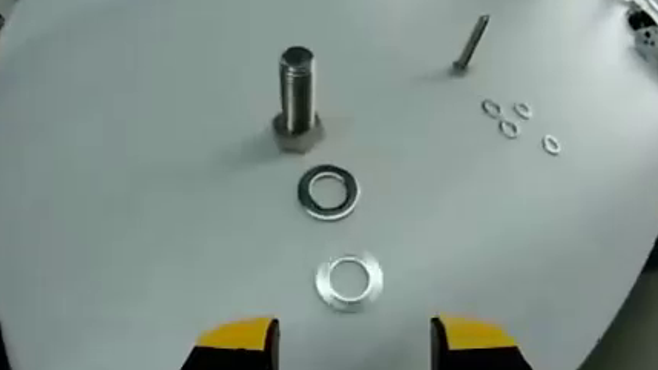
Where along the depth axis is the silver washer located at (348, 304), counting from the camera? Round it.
16 cm
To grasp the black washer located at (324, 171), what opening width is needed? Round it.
4 cm
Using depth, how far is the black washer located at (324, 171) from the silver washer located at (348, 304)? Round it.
8 cm
